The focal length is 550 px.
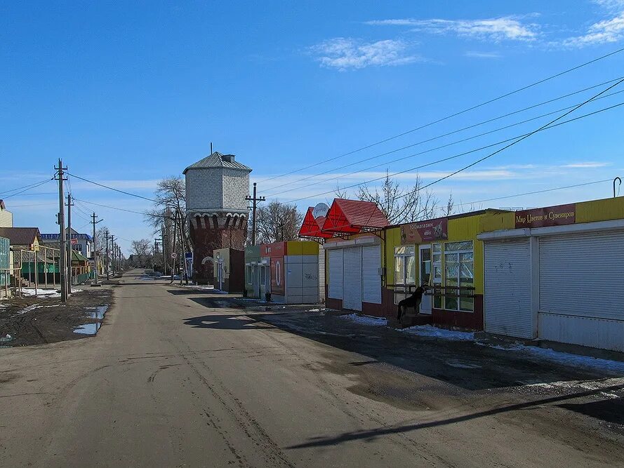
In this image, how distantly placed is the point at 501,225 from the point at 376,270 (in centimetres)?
796

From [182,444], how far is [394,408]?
3.11 metres

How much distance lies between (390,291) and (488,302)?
5745 mm

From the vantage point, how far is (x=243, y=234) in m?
72.0

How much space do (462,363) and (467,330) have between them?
5501 mm

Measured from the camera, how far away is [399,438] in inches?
251

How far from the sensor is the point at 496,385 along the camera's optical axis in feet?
30.6

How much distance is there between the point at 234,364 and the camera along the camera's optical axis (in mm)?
11434

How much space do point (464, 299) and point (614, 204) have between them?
6.11 meters

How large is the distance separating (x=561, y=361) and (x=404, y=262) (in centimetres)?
963

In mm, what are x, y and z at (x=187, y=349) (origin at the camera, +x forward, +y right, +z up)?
(13807, -3102, -2874)

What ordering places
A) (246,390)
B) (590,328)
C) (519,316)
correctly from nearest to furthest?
1. (246,390)
2. (590,328)
3. (519,316)

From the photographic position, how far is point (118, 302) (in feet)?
110

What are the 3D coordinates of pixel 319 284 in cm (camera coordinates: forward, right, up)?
(3323, 42, -303)

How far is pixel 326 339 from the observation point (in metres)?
16.0

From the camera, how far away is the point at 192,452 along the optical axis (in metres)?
5.85

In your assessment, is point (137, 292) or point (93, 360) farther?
point (137, 292)

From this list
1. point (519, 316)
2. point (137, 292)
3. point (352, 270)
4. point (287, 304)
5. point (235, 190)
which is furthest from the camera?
point (235, 190)

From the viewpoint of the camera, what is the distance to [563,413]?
297 inches

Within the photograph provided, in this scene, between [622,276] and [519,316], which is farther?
[519,316]

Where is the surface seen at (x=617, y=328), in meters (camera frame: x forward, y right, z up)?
(11.78, 6.44, -1.99)

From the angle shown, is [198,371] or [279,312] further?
[279,312]

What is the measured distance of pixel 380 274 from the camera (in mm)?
22347
